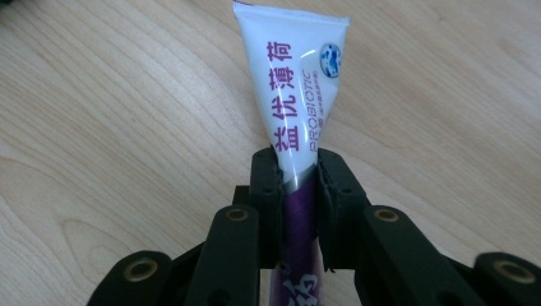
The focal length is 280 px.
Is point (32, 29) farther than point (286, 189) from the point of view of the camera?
Yes

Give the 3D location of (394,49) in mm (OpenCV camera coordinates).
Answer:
(70, -59, 156)

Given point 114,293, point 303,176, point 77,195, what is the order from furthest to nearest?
point 77,195
point 303,176
point 114,293

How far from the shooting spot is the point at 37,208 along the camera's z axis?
5.28 inches

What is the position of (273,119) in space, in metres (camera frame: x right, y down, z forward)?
(0.001, -0.010, 0.084)

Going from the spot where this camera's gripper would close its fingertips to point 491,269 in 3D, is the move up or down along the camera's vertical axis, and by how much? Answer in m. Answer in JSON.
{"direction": "down", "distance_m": 0.017}

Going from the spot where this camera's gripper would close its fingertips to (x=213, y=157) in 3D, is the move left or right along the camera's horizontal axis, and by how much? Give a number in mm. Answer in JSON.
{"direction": "left", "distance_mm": 38}

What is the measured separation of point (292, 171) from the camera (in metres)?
0.09

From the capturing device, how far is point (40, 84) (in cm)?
14.5

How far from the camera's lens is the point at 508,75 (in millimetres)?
155

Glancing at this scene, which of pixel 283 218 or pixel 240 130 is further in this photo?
pixel 240 130

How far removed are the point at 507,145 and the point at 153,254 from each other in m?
0.18

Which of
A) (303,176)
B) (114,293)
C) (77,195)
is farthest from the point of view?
(77,195)

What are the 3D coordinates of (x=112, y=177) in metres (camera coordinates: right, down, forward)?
(-0.078, 0.013, 0.138)

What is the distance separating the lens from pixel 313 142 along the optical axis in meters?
0.09

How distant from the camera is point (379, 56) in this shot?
0.507 ft

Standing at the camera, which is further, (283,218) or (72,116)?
(72,116)

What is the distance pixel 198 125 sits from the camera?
14.4 centimetres

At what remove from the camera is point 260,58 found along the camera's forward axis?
0.08 meters

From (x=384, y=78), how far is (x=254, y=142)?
0.08 m

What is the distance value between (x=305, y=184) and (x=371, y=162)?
7.0cm

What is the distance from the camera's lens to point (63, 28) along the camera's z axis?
0.15m

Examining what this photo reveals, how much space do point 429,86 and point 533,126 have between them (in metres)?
0.06

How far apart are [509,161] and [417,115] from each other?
0.05 m

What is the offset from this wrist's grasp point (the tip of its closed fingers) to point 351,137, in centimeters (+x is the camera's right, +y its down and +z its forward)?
(3.4, -1.5, 3.4)

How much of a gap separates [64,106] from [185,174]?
74 mm

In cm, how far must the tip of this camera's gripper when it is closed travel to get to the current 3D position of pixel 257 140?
3.8
